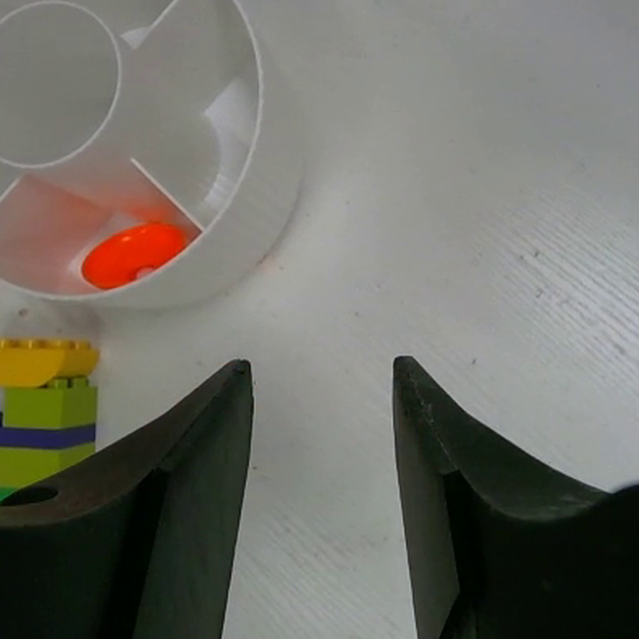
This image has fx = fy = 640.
**Question:** Using clock directions with 12 straight ahead, is the small green brick at (62,405) nearer 9 o'clock or 3 o'clock for someone in front of the camera facing it?
**Answer:** 3 o'clock

**Question:** Where would the small green brick at (62,405) land, top or bottom, once the image is given a quarter-turn counterclockwise?
**Answer:** bottom

